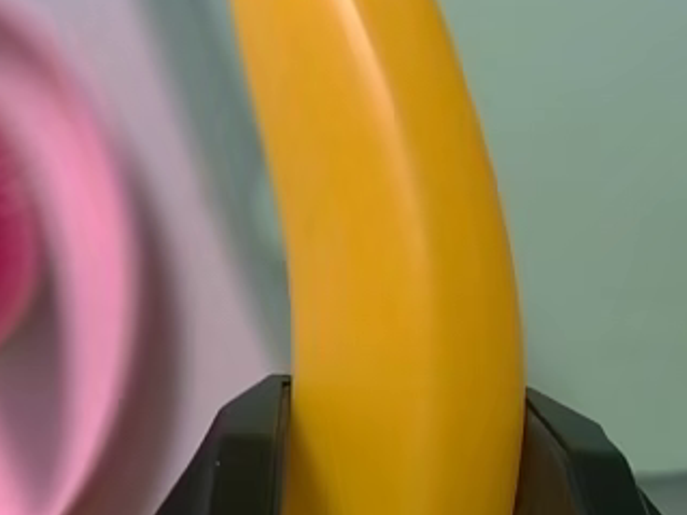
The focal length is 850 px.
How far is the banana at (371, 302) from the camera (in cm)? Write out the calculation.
True size ≈ 3.0 cm
Opposite edges: (292, 307), (516, 294)
Size in pixels = sqrt((516 - 292)^2 + (307 - 294)^2) = 224 px
Distance = focal length * true size / size in pixels = 850 * 3.0 / 224 = 11.4 cm
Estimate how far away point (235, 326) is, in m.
0.234
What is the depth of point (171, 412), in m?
0.242
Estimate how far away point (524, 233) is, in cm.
20.1
